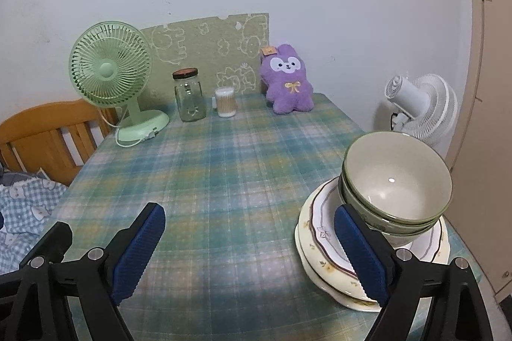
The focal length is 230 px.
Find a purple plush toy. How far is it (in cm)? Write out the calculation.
Location: (282, 71)
Endpoints: (267, 85), (306, 74)
Apparent span = √((306 - 267)² + (85 - 74)²) = 41 px
True span ≈ 11.7 cm
Depth = focal length · true span / apparent span = 230 · 11.7 / 41 = 65.6 cm
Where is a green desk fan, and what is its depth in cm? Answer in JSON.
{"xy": [110, 59], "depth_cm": 41.8}
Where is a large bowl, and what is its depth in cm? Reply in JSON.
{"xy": [395, 174], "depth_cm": 23.1}
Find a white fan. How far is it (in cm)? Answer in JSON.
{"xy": [426, 101], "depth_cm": 59.9}
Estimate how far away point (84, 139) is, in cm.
72.1
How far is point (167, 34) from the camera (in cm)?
62.3
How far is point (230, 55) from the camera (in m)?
0.682
